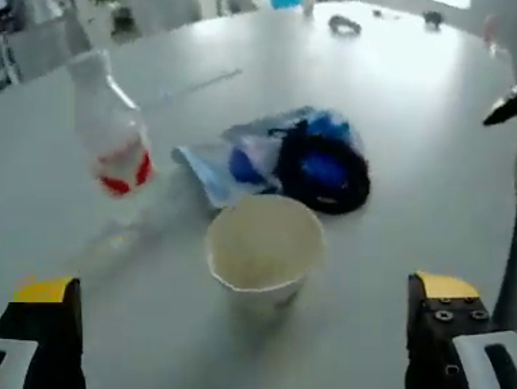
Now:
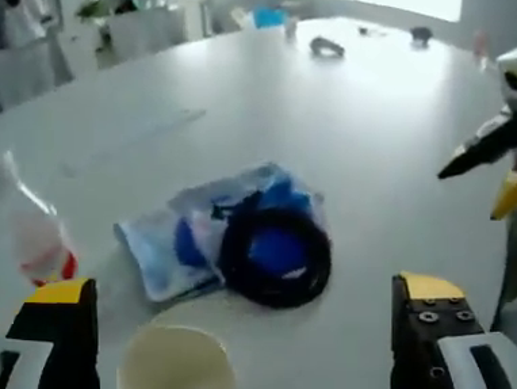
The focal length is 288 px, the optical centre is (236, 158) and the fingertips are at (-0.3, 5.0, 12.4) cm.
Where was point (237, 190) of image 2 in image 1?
[281, 124]
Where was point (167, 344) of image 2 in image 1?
[258, 210]
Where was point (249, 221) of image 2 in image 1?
[300, 144]
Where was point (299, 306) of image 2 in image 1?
[348, 213]
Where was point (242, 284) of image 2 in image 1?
[298, 193]
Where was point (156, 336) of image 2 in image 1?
[245, 205]
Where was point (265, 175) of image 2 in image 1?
[304, 114]
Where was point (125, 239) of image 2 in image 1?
[185, 160]
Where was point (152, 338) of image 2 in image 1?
[241, 207]
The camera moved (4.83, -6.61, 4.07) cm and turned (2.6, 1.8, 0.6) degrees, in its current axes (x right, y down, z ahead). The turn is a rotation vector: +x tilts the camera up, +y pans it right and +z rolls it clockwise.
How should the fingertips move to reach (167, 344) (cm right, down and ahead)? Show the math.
Match in image 1: (258, 210)
Lens distortion: too large to triangulate
Depth by eye ≈ 14.8 cm
Right of the camera ≈ -4.3 cm
Down from the camera ≈ 11.6 cm
From the fingertips = (right, down, depth) - fingertips = (-4.3, 11.6, 14.8) - (-0.3, 5.0, 12.4) = (-4.0, 6.6, 2.4) cm
Between the fingers? no
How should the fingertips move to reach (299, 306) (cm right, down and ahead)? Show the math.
Match in image 1: (348, 213)
Lens distortion: too large to triangulate
Depth by eye ≈ 23.4 cm
Right of the camera ≈ 5.8 cm
Down from the camera ≈ 13.5 cm
From the fingertips = (right, down, depth) - fingertips = (5.8, 13.5, 23.4) - (-0.3, 5.0, 12.4) = (6.1, 8.5, 11.0) cm
Between the fingers? no
